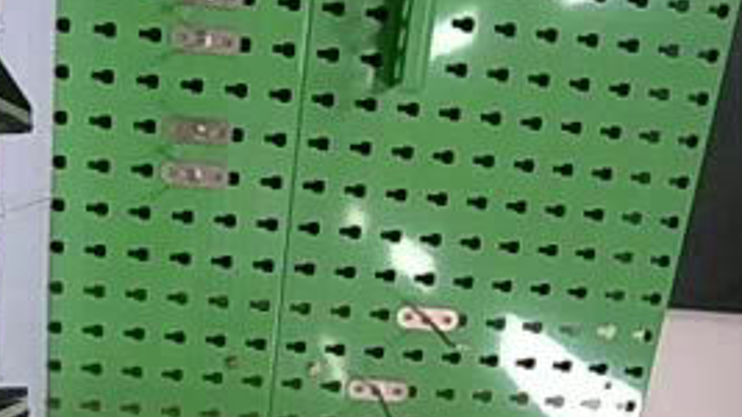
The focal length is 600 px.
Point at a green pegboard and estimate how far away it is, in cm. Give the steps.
Position in the image: (465, 90)
Edges: (57, 187), (691, 205)
Span in the image = sqrt((691 - 57)^2 + (205 - 187)^2) = 634 px
Actual span: about 85.0 cm
Distance = focal length * actual span / span in the image = 600 * 85.0 / 634 = 80.4 cm
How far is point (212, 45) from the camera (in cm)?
74.3
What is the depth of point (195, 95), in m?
0.755
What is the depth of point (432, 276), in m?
0.831
